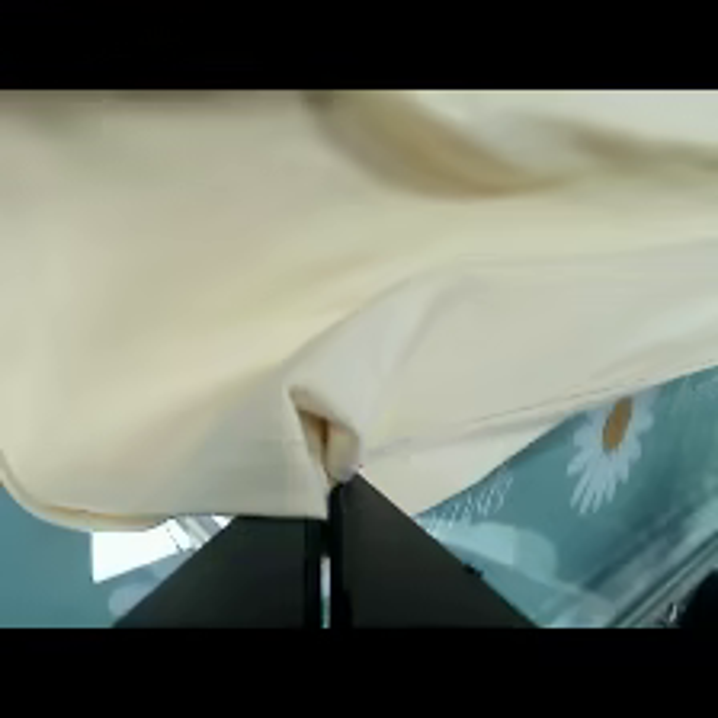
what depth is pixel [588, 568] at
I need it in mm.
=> ~551 mm
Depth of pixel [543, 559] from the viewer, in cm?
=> ~49.1 cm
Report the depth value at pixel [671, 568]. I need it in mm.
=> ~694 mm
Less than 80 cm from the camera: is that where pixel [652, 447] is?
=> yes
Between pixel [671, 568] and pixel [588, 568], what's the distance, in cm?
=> ~19.2 cm
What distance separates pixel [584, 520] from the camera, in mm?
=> ~519 mm
